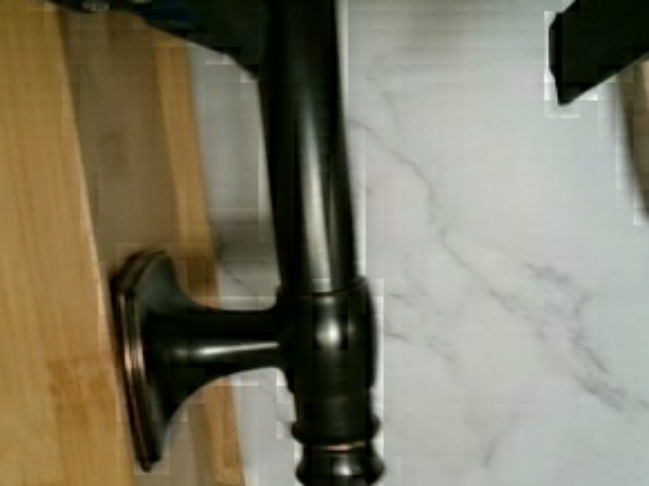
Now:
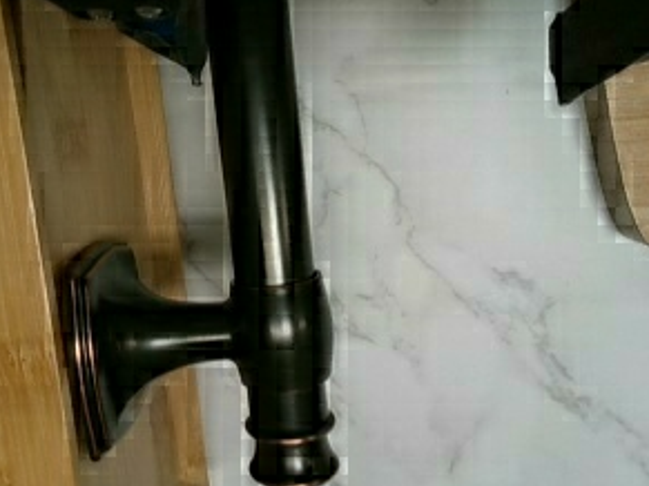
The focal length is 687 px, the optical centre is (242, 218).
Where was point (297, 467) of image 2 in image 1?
[345, 473]
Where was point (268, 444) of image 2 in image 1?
[317, 451]
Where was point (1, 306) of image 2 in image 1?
[57, 324]
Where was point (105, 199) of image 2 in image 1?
[145, 206]
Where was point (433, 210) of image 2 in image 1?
[468, 208]
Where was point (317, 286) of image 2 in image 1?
[365, 292]
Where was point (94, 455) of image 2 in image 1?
[145, 466]
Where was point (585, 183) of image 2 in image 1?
[622, 178]
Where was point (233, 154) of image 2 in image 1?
[278, 162]
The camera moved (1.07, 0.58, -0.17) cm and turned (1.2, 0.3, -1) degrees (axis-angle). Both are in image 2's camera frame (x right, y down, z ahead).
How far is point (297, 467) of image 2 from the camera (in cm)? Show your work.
In image 1: (345, 473)
Lens distortion: small
With the camera's turn undone = (345, 473) rotated by (-1.2, -0.3, 1) degrees = (338, 491)
Disparity in x = 338 - 297 = 41 px
Pixels from centre = 338 - 242 = 96 px
Depth = (focal length * move right - pixels from centre * move ahead) / disparity = (687 * 1.07 - 96 * (-0.17)) / 41 = (735.09 - (-16.32)) / 41 = 751.41 / 41 = 18.3 cm
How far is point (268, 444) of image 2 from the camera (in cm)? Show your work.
In image 1: (317, 451)
Lens distortion: small
With the camera's turn undone = (317, 451) rotated by (-1.2, -0.3, 1) degrees = (310, 468)
Disparity in x = 310 - 268 = 42 px
Pixels from centre = 310 - 242 = 68 px
Depth = (focal length * move right - pixels from centre * move ahead) / disparity = (687 * 1.07 - 68 * (-0.17)) / 42 = (735.09 - (-11.56)) / 42 = 746.65 / 42 = 17.8 cm
